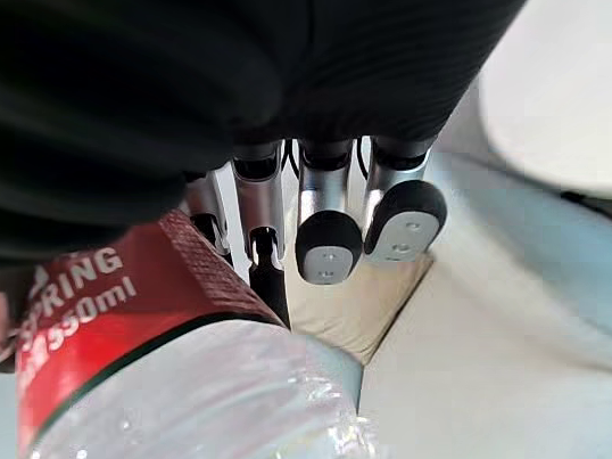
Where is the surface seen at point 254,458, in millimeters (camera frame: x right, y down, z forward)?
(-9, 41, 58)

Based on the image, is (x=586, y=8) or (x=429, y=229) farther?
(x=586, y=8)

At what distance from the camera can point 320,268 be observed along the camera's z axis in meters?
0.129

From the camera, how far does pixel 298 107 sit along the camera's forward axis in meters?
0.067

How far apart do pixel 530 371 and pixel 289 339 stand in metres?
0.445

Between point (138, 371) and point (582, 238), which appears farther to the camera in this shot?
point (582, 238)

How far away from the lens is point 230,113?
0.056 meters

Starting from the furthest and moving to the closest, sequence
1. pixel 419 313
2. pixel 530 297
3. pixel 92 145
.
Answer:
1. pixel 419 313
2. pixel 530 297
3. pixel 92 145

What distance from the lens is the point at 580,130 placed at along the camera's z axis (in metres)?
0.237

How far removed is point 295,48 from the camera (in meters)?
0.053

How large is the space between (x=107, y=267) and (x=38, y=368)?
0.078 ft

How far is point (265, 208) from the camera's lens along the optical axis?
12.8cm

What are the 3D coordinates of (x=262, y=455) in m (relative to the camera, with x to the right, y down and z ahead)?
(-0.008, 0.040, 0.058)

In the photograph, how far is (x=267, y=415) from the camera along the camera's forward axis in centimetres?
6.3

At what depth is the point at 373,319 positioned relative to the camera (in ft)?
2.629

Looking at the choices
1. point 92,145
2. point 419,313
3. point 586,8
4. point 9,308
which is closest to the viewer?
point 92,145

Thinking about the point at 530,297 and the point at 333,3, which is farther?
the point at 530,297

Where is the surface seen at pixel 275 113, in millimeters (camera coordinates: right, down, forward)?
(-5, -20, 63)

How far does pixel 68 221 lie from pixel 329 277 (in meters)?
0.096

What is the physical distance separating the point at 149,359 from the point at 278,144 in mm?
76

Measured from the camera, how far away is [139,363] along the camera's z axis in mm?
62
